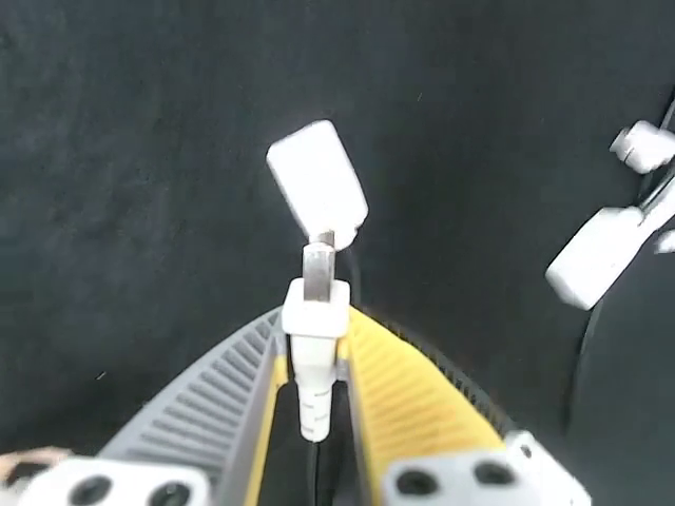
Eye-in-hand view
**Question:** Tell me how wide the white socket block is.
a. 1.4 inches b. 6.2 inches c. 0.7 inches d. 3.0 inches
**Answer:** a

**Question:** i need the depth for the white socket block
a. 26.9 inches b. 15.5 inches c. 9.0 inches d. 5.2 inches
**Answer:** c

**Question:** Report the depth value at the white plug.
a. 9.9 inches b. 4.7 inches
**Answer:** b

**Question:** Estimate the actual length of the white socket block.
a. 4.5 inches b. 2.4 inches
**Answer:** b

